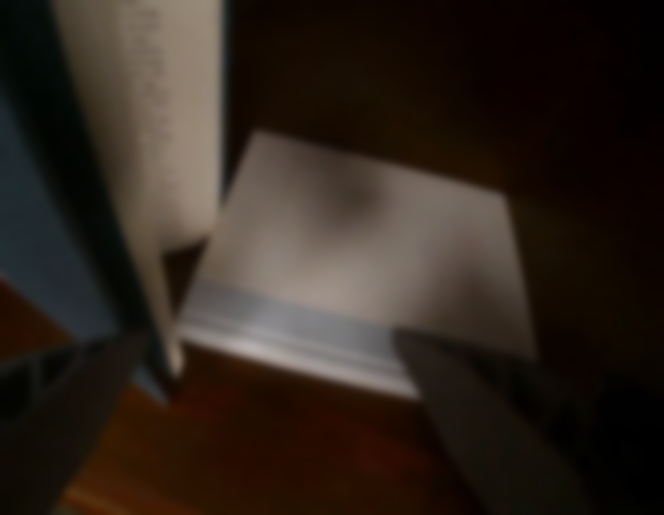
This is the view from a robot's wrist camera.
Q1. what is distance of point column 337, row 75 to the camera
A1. ~27.1 cm.

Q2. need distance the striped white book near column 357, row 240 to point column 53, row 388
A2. ~22.8 cm.

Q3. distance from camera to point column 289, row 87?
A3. ~28.2 cm.

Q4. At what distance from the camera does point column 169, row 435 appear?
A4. ~19.1 cm.

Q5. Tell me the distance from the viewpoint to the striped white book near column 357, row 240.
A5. ~27.3 cm.

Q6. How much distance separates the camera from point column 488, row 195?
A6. ~34.0 cm.

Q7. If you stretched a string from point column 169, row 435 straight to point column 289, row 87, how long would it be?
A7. ~26.0 cm.

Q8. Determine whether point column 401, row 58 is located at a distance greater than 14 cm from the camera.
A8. Yes.

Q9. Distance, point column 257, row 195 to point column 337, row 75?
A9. ~11.0 cm.

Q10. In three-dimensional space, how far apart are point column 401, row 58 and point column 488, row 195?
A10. ~15.0 cm.

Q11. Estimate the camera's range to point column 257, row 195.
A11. ~27.3 cm.

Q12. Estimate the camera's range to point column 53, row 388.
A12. ~6.0 cm.

